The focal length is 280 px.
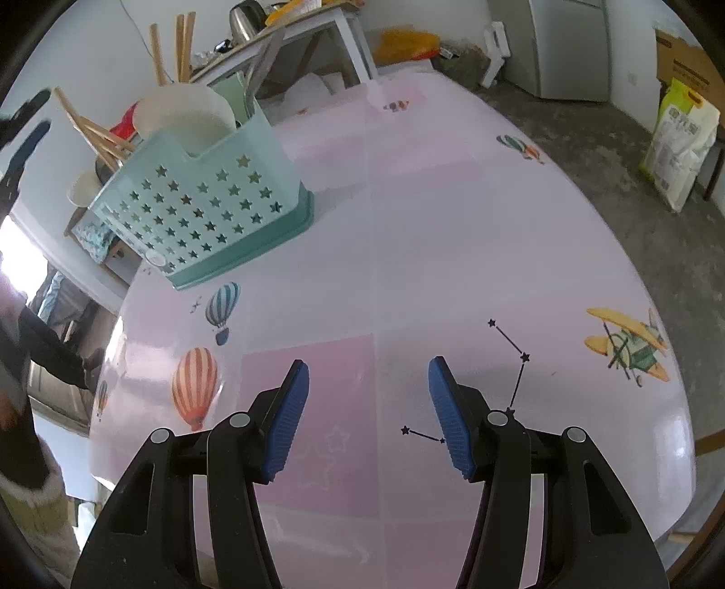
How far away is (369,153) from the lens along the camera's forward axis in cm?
26.0

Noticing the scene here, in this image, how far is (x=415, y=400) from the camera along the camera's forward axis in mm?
122

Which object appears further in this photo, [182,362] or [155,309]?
[155,309]

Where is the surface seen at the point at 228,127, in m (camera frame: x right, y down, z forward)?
(-0.090, -0.107, 0.135)

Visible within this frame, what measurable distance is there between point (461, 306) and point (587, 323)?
68mm

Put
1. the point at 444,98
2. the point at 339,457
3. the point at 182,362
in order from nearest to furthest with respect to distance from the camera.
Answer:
the point at 339,457
the point at 182,362
the point at 444,98

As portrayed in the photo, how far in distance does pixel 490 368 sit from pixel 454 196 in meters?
0.124

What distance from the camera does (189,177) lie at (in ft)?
0.495

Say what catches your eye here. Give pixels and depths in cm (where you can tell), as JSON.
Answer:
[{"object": "metal utensil", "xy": [268, 55]}, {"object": "white cup", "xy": [181, 113], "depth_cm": 11.2}, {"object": "teal star-holed utensil caddy", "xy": [204, 213], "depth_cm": 17.9}, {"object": "plane", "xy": [630, 349]}, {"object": "pink table", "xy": [453, 236], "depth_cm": 16.5}]

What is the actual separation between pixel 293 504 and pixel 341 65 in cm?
164.6

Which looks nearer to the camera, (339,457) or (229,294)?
(339,457)

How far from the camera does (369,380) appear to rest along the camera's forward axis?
0.136 m

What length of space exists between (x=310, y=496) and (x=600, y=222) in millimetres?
231

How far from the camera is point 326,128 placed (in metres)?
0.350

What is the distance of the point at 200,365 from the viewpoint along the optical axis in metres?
0.181

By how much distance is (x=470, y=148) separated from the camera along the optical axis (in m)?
0.210

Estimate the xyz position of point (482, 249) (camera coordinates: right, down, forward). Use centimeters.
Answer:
(6.5, -2.8, 15.3)

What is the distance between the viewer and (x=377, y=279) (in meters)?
0.168
